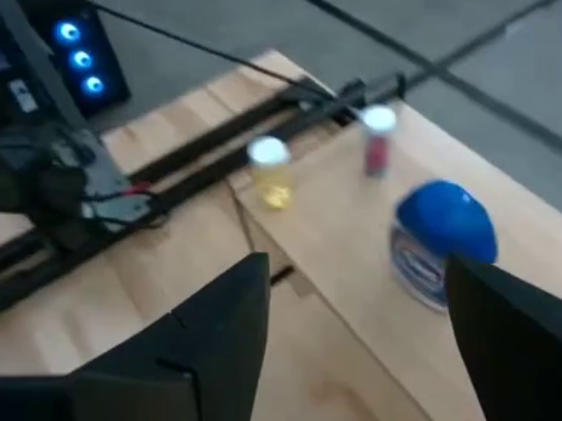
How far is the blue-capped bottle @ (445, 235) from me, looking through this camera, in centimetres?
26.3 cm
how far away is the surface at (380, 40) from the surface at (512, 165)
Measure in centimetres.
94.4 cm
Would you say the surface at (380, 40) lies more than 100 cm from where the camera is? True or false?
true
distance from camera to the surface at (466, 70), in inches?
78.1 in
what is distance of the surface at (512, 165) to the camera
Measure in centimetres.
161.6 cm
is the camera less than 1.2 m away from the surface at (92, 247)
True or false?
true
